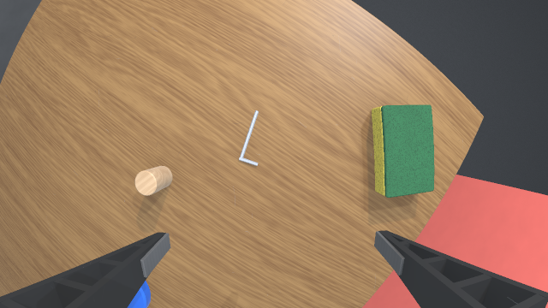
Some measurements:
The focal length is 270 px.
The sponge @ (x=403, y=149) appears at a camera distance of 27.1 cm.
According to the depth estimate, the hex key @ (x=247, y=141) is 29.9 cm from the camera.
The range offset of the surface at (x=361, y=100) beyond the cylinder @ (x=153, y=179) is 4.8 cm.
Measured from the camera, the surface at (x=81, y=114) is 29.6 cm away.
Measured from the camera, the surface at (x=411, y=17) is 114.2 cm away.
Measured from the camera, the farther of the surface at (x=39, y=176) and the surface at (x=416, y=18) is the surface at (x=416, y=18).
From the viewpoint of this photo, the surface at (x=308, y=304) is 31.9 cm away.
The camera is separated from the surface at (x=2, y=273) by 31.0 cm.
